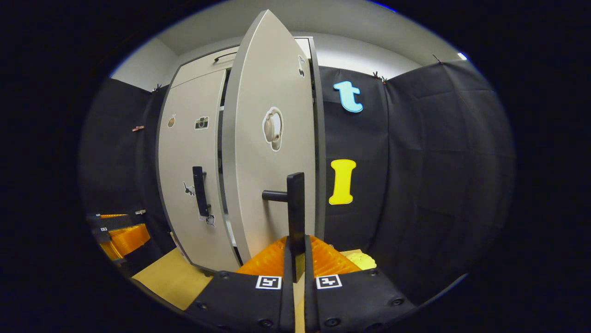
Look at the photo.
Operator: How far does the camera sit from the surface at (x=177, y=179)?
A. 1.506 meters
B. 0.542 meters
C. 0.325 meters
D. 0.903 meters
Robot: C.
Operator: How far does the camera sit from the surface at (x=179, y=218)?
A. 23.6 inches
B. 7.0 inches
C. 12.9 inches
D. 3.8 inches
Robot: C.
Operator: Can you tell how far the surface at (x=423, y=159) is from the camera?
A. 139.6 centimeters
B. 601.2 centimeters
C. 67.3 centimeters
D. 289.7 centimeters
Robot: C.
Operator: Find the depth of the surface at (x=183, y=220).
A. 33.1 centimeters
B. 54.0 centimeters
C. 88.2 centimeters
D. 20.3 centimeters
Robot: A.
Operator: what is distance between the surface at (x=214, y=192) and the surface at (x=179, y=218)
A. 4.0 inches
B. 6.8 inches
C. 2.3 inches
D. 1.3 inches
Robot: B.
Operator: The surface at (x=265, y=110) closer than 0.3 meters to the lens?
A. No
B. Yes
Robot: B.
